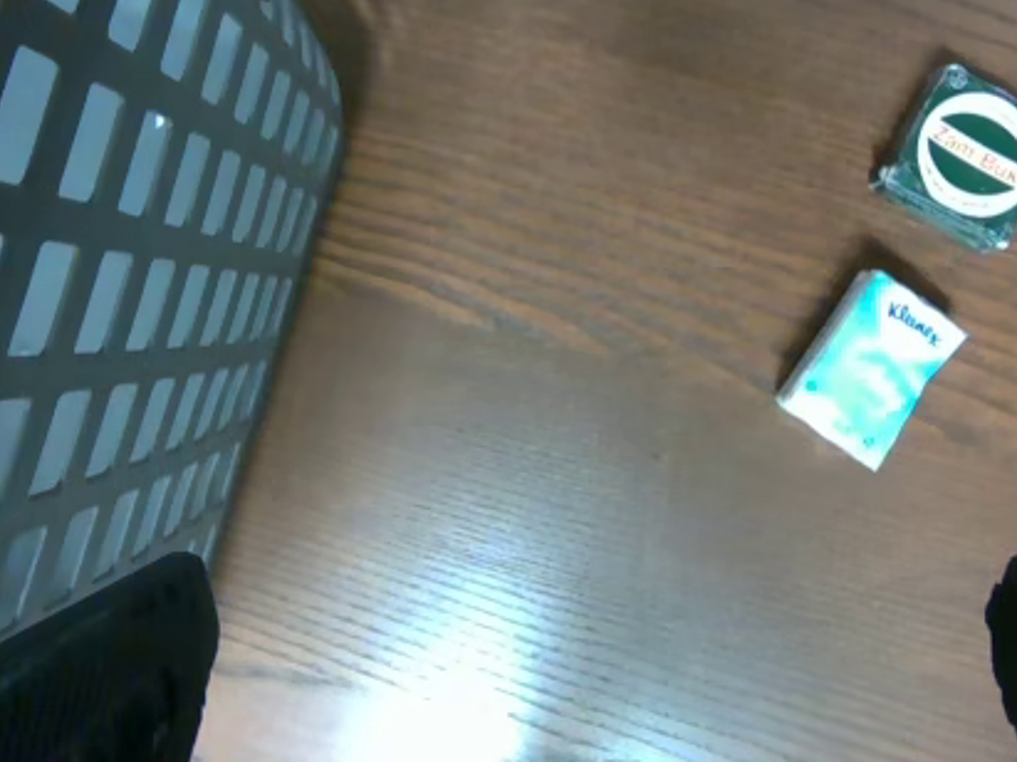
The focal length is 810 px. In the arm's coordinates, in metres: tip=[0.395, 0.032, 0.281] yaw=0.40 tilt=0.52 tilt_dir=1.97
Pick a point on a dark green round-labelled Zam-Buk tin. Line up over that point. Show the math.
Dark green round-labelled Zam-Buk tin: at (981, 142)
Spot straight below the gripper: (593, 429)
Offset right in the picture ≈ 0.172 m
Offset up in the picture ≈ 0.130 m
Picture right, in the arm's axes = (cos(yaw), sin(yaw)) = (cos(0.40), sin(0.40)) = (0.921, 0.389)
Picture up, in the arm's axes = (-sin(yaw), cos(yaw)) = (-0.389, 0.921)
Move = offset right * picture right + offset up * picture up = 0.172 * (0.921, 0.389) + 0.130 * (-0.389, 0.921) = (0.108, 0.187) m
Target = tip + move = (0.395, 0.032) + (0.108, 0.187) = (0.503, 0.219) m
Distance to move = sqrt(0.108^2 + 0.187^2) = 0.216 m
Lined up already (within 0.02 m)? 0.216 >= 0.02, so no
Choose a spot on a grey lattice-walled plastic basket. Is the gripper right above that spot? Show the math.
Grey lattice-walled plastic basket: at (70, 97)
Spot straight below the gripper: (593, 429)
Offset right in the picture ≈ -0.112 m
Offset up in the picture ≈ 0.084 m
Picture right, in the arm's axes = (cos(yaw), sin(yaw)) = (cos(0.40), sin(0.40)) = (0.921, 0.389)
Picture up, in the arm's axes = (-sin(yaw), cos(yaw)) = (-0.389, 0.921)
Move = offset right * picture right + offset up * picture up = -0.112 * (0.921, 0.389) + 0.084 * (-0.389, 0.921) = (-0.136, 0.034) m
Target = tip + move = (0.395, 0.032) + (-0.136, 0.034) = (0.259, 0.066) m
Distance to move = sqrt((-0.136)^2 + 0.034^2) = 0.140 m
Lined up (within 0.02 m)? 0.140 >= 0.02, so no
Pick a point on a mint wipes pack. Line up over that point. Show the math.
Mint wipes pack: at (889, 340)
Spot straight below the gripper: (593, 429)
Offset right in the picture ≈ 0.128 m
Offset up in the picture ≈ 0.041 m
Picture right, in the arm's axes = (cos(yaw), sin(yaw)) = (cos(0.40), sin(0.40)) = (0.921, 0.389)
Picture up, in the arm's axes = (-sin(yaw), cos(yaw)) = (-0.389, 0.921)
Move = offset right * picture right + offset up * picture up = 0.128 * (0.921, 0.389) + 0.041 * (-0.389, 0.921) = (0.102, 0.088) m
Target = tip + move = (0.395, 0.032) + (0.102, 0.088) = (0.497, 0.120) m
Distance to move = sqrt(0.102^2 + 0.088^2) = 0.135 m
Lined up already (within 0.02 m)? 0.135 >= 0.02, so no
